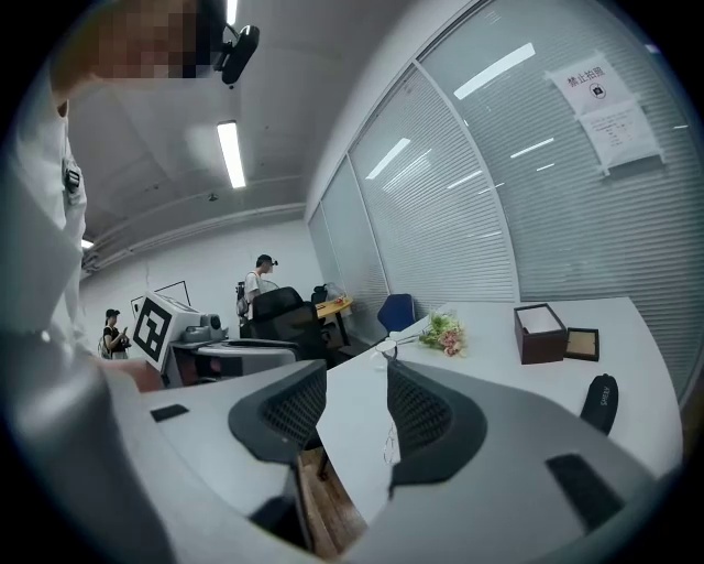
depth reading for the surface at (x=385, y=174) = 125 centimetres.
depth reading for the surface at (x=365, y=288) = 208 centimetres.
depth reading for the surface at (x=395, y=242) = 140 centimetres.
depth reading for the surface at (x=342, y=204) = 203 centimetres.
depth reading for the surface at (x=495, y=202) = 64 centimetres.
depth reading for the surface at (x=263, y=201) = 304 centimetres.
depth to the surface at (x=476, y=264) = 83 centimetres.
